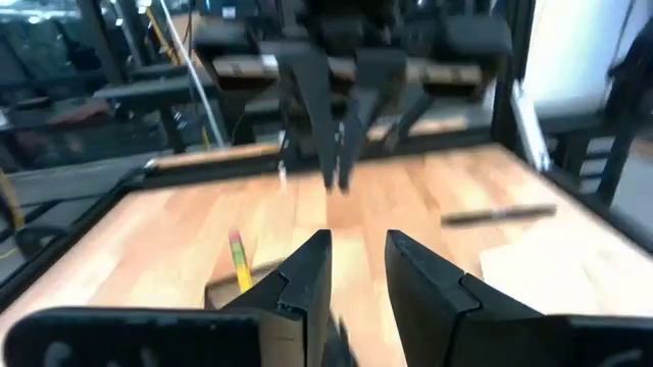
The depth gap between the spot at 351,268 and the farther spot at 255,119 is 0.558 meters.
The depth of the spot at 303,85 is 0.196 meters.
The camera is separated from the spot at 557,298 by 0.307 meters.
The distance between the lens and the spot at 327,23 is 0.199 meters.
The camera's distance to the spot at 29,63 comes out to 2.983 meters.
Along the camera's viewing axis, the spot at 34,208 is 2.759 meters out.
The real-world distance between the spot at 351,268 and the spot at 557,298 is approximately 0.203 meters.
